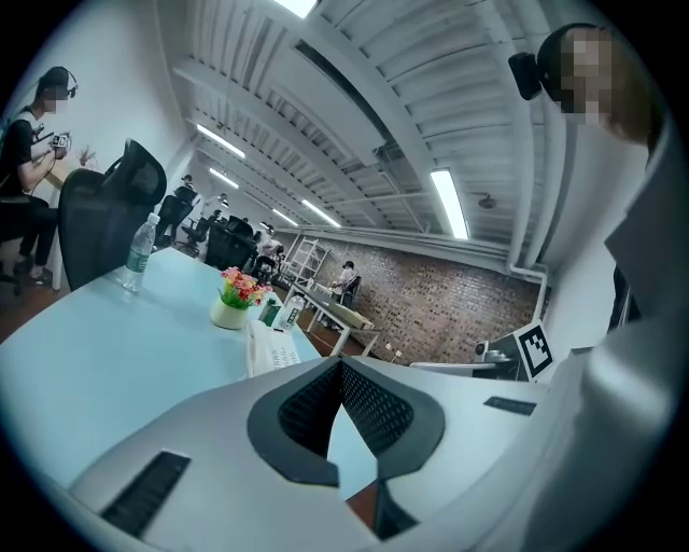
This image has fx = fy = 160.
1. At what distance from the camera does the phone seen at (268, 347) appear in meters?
Roughly 0.41 metres
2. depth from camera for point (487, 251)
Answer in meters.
Roughly 2.11 metres
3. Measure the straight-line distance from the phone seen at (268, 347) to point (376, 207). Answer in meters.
Roughly 3.70 metres
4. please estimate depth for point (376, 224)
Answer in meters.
Roughly 3.77 metres
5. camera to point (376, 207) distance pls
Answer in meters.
Roughly 3.53 metres
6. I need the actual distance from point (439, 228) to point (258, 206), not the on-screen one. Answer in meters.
Roughly 4.87 metres
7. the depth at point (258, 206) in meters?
Roughly 4.43 metres
